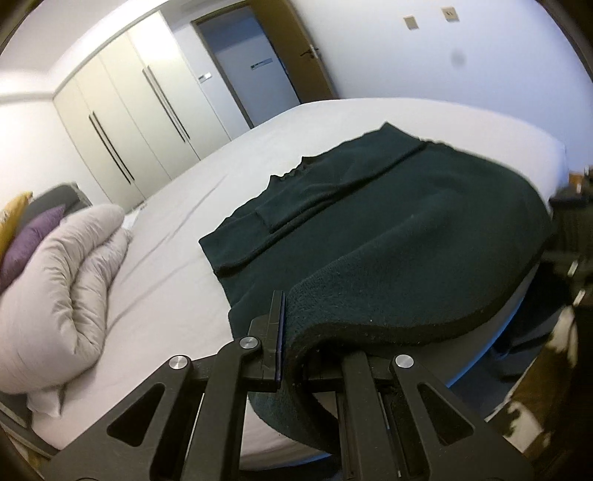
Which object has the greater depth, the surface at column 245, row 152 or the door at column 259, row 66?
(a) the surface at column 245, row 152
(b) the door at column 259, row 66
b
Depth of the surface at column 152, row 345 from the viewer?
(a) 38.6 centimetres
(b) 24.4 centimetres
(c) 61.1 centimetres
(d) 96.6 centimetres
a
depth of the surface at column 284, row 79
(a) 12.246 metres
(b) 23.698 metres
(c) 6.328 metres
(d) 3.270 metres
d
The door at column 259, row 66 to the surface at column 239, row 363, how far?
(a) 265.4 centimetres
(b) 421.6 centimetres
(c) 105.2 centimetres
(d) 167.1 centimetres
b
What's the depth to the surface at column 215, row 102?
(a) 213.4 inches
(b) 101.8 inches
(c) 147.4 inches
b
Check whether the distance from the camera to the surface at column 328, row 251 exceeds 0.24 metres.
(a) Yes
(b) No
a
